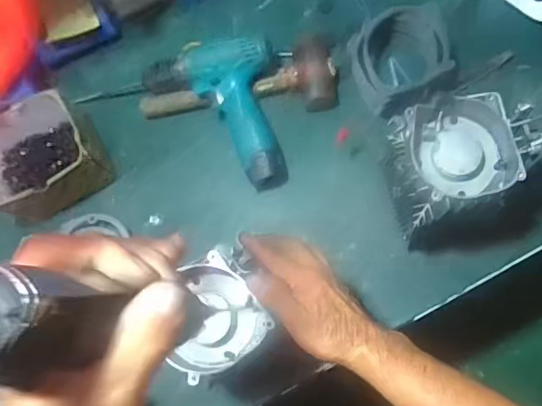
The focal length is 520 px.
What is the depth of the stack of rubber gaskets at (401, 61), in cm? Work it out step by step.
Edges: (355, 82), (447, 33)
Physical size: about 14.7 cm
Apparent size = sqrt((447 - 355)^2 + (82 - 33)^2) = 104 px
Depth = focal length * physical size / apparent size = 520 * 14.7 / 104 = 73.5 cm
